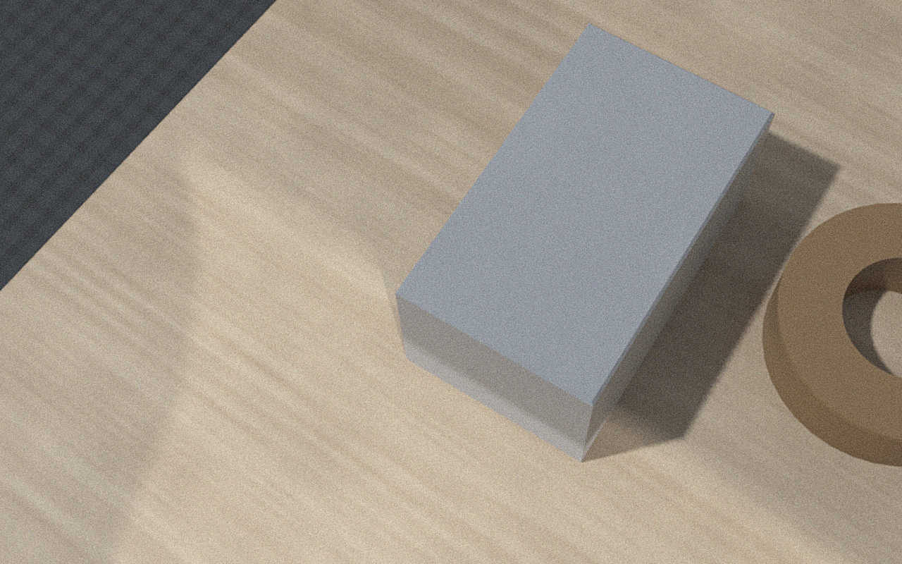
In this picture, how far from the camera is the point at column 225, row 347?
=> 315 mm
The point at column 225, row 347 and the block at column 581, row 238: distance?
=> 99 mm
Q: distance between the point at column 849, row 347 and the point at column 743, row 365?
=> 29 mm
